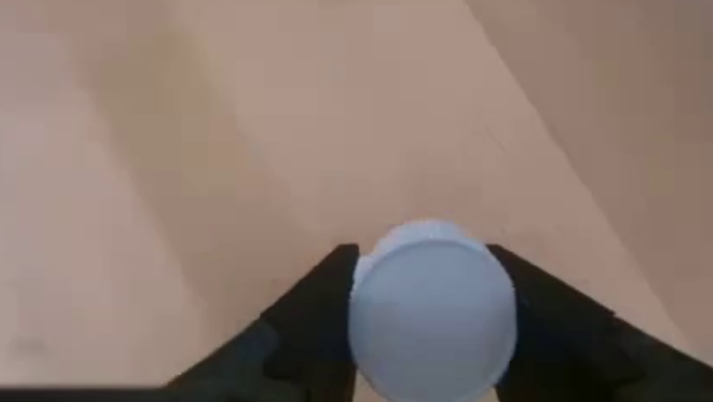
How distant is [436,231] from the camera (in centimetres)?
8.3

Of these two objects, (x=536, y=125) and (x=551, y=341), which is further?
(x=536, y=125)

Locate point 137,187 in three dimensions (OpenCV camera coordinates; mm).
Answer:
(-83, -5, 214)

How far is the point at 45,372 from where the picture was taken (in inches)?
8.38

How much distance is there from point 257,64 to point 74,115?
0.07 meters

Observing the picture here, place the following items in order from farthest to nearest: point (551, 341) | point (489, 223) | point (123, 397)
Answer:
point (489, 223) > point (551, 341) > point (123, 397)

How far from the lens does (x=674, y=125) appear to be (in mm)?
195

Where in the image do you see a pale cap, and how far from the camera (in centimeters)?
[431,317], 8.1 centimeters

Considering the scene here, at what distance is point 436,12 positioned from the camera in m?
0.21

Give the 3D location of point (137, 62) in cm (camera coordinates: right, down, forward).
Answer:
(-8.6, -5.4, 21.8)

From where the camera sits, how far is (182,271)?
210mm

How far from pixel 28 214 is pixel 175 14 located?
0.10m

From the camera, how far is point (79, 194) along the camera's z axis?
0.710ft

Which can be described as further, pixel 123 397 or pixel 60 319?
pixel 60 319

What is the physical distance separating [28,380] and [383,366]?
188mm

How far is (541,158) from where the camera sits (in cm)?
20.0

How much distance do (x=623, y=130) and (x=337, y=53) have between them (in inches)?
4.30

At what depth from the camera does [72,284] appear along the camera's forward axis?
0.21 meters
